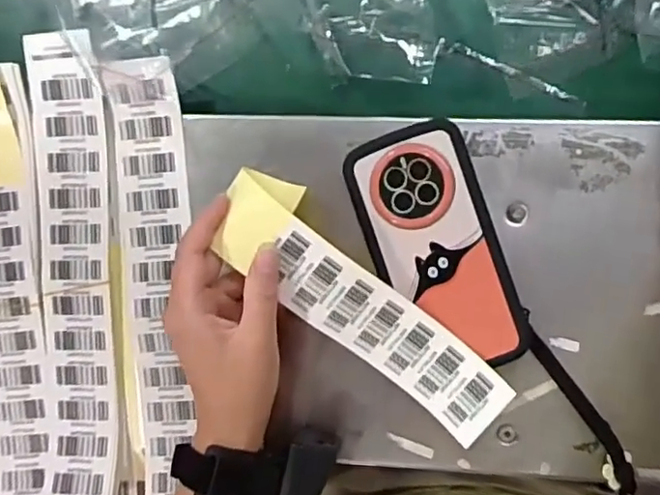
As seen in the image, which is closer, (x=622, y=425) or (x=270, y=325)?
(x=270, y=325)

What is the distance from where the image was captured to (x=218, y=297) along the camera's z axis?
1.322ft

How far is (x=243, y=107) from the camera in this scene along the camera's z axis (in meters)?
0.468

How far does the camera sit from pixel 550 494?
1.496 feet

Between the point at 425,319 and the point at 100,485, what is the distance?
0.856 feet

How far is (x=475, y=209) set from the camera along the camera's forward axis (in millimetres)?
393

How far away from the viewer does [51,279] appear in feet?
1.480

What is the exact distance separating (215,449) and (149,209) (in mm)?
175

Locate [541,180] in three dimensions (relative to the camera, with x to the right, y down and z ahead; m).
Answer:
(0.142, -0.045, 0.402)

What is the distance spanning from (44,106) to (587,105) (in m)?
0.382

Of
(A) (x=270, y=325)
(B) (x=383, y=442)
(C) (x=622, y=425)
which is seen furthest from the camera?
(C) (x=622, y=425)

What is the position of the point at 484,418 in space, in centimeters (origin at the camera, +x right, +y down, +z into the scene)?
(9.9, 11.0, 38.8)

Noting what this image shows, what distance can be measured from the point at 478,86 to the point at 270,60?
6.01 inches

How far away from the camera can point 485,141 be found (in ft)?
1.331

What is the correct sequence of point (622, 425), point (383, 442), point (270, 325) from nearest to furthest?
point (270, 325) < point (383, 442) < point (622, 425)

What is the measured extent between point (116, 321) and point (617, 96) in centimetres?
38.8

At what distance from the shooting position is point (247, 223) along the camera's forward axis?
39.1 cm

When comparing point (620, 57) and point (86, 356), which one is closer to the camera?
point (620, 57)

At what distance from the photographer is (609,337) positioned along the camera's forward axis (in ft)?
1.914

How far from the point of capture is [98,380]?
17.87 inches

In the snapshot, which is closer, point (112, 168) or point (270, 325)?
point (270, 325)

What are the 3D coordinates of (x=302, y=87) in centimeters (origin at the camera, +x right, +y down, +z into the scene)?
(-2.0, -11.9, 45.9)

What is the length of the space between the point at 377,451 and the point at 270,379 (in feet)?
0.338
